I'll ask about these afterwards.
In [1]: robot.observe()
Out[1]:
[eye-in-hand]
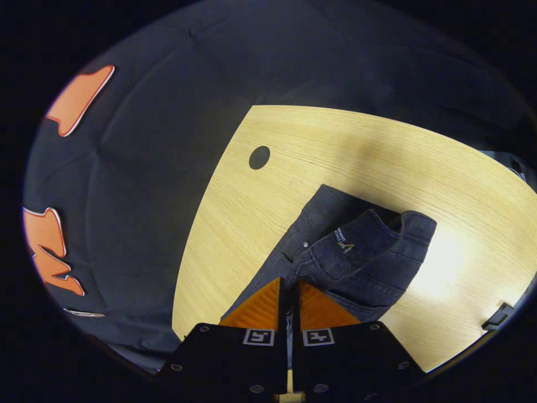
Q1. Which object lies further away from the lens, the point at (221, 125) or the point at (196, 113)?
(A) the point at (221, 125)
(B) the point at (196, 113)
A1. (A) the point at (221, 125)

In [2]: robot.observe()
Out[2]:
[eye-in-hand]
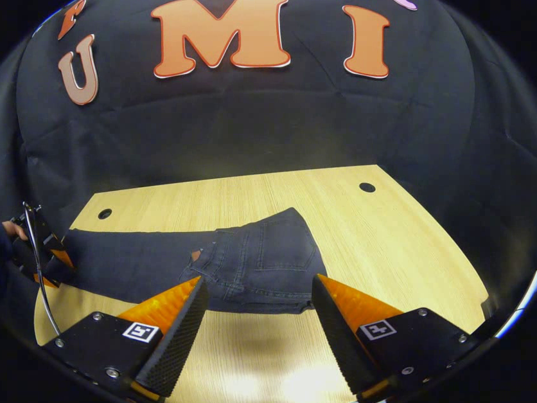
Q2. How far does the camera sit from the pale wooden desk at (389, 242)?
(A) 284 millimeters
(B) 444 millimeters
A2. (B) 444 millimeters

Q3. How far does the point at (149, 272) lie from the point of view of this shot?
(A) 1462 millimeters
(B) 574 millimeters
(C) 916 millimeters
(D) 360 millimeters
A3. (D) 360 millimeters

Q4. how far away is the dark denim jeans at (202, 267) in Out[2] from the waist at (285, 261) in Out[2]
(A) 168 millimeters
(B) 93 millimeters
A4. (A) 168 millimeters

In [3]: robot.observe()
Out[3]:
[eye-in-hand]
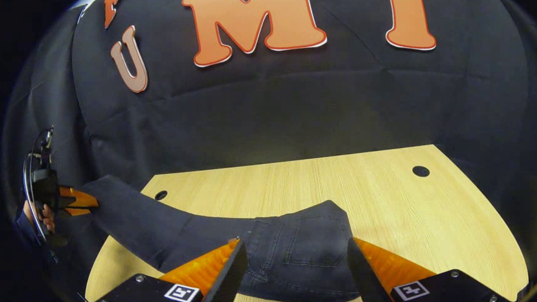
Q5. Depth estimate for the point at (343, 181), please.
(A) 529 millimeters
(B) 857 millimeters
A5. (A) 529 millimeters

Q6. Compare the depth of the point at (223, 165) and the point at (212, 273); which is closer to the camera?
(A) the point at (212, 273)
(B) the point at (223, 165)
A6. (A) the point at (212, 273)

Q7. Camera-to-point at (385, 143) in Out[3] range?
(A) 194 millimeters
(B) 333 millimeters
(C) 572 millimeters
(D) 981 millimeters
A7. (C) 572 millimeters

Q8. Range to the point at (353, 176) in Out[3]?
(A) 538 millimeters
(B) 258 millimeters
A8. (A) 538 millimeters

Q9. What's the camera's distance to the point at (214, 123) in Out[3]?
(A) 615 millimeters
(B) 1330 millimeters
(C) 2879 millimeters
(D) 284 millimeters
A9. (A) 615 millimeters

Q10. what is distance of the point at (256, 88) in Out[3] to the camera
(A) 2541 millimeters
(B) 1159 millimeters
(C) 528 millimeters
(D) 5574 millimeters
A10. (C) 528 millimeters

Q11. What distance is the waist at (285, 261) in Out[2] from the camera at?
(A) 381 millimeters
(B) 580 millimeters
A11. (A) 381 millimeters

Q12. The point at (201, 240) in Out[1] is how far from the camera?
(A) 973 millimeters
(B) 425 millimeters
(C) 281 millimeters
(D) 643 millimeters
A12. (B) 425 millimeters

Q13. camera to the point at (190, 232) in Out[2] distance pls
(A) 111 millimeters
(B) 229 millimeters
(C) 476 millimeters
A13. (C) 476 millimeters

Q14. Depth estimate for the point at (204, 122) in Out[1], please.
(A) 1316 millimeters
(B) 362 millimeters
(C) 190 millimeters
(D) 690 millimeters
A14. (B) 362 millimeters

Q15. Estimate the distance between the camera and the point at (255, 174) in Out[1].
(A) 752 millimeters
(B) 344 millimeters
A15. (B) 344 millimeters

